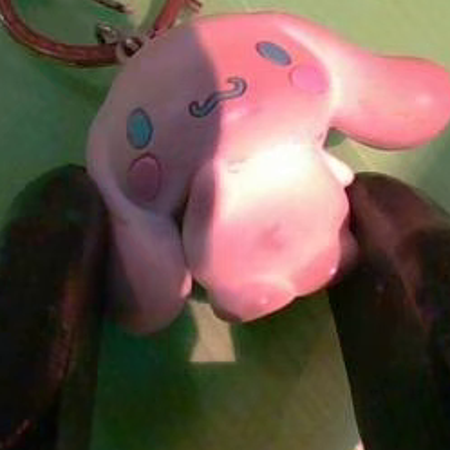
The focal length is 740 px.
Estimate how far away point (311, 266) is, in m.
0.085
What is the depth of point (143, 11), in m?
0.123
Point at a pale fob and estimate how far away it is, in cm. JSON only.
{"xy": [214, 170], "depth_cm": 8.5}
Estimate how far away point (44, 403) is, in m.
0.062
